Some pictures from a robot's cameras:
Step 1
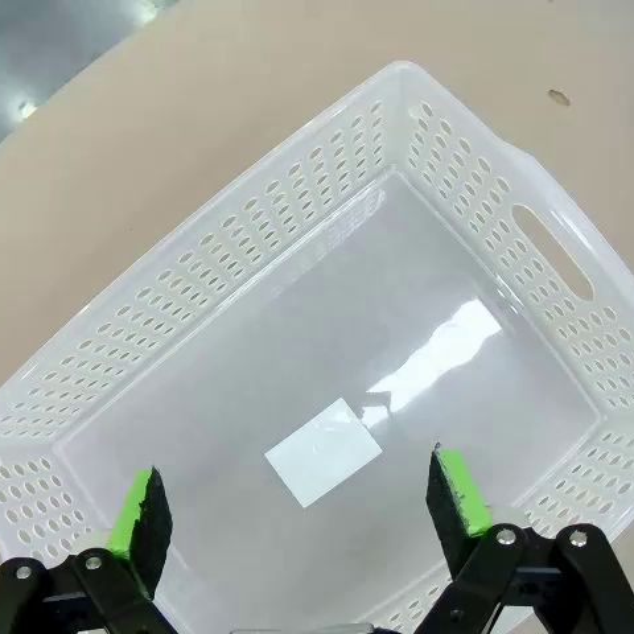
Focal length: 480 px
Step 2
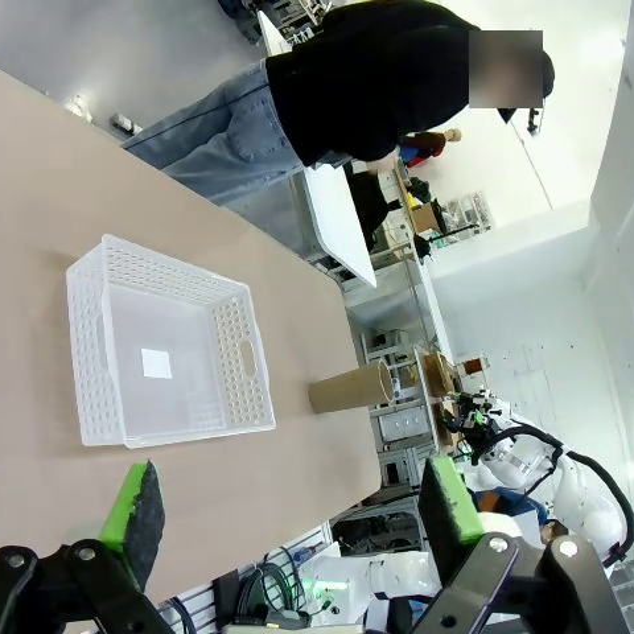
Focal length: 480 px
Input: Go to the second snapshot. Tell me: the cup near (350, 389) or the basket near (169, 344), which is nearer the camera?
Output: the basket
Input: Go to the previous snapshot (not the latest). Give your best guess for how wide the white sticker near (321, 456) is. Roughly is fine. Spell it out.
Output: four centimetres
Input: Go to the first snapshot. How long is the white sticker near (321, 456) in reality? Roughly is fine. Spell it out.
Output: five centimetres
